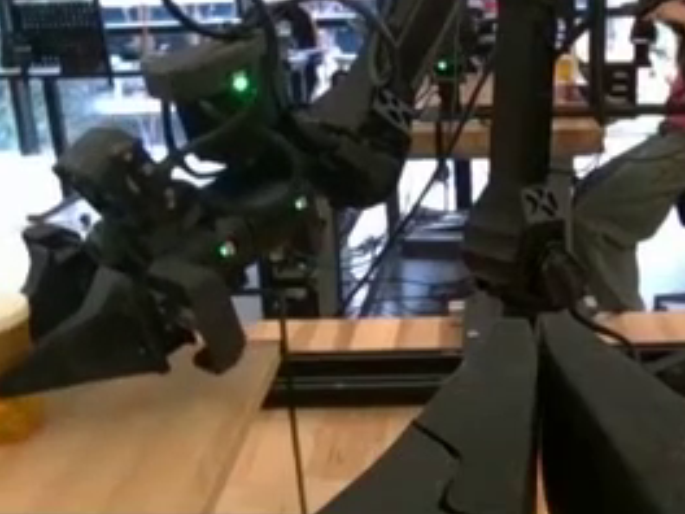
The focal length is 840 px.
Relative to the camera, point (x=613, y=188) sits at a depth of 209.1 cm.
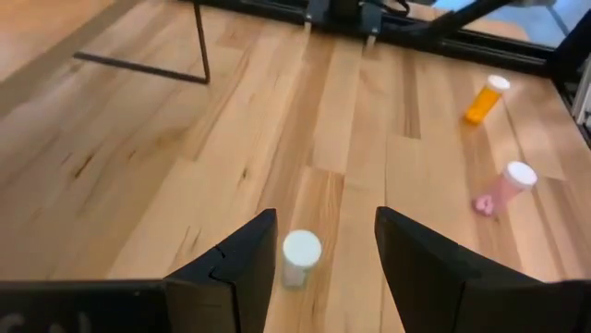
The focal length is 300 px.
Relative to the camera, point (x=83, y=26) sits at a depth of 18.5 cm.
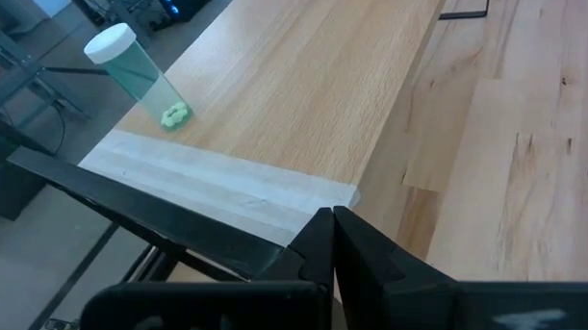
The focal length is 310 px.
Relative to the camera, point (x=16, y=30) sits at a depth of 327.6 cm.
